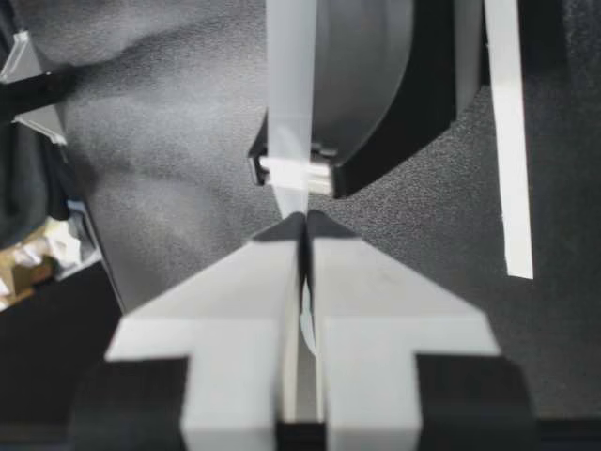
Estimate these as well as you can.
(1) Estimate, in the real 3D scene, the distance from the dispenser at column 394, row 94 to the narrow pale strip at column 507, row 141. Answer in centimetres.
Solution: 5.3
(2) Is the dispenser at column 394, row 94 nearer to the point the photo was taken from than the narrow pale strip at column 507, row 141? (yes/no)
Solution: yes
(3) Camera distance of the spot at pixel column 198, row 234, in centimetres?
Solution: 33.2
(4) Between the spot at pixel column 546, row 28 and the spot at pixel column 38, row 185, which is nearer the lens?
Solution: spot at pixel column 546, row 28
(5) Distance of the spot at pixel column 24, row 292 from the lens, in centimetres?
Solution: 168.5
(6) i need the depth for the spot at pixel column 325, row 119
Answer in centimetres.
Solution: 15.9
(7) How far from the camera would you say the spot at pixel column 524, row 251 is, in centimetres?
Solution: 19.6
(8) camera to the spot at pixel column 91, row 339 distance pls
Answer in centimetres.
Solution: 145.0
